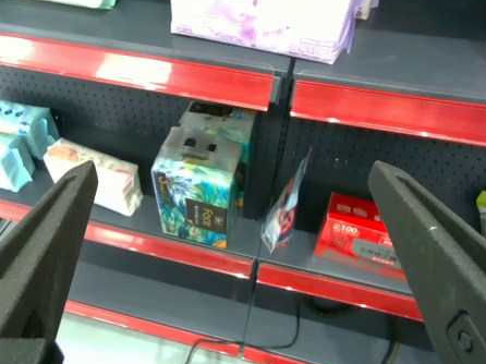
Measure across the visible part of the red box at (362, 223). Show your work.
Physical size ≈ 10.4 cm
Endpoints: (357, 257), (367, 200)
Size in pixels = √((367 − 357)² + (257 − 200)²) = 58 px
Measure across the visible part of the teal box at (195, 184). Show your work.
Physical size ≈ 20.3 cm
Endpoints: (181, 238), (208, 134)
Size in pixels = √((208 − 181)² + (238 − 134)²) = 107 px
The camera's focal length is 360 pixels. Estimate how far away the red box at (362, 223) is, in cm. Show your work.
Depth = focal length × physical size / size in pixels = 360 × 10.4 / 58 = 64.6 cm
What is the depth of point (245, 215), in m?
0.74
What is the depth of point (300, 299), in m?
1.01
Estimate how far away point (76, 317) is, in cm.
118.9
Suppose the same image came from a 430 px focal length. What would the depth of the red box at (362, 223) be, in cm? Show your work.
Depth = focal length × physical size / size in pixels = 430 × 10.4 / 58 = 77.1 cm
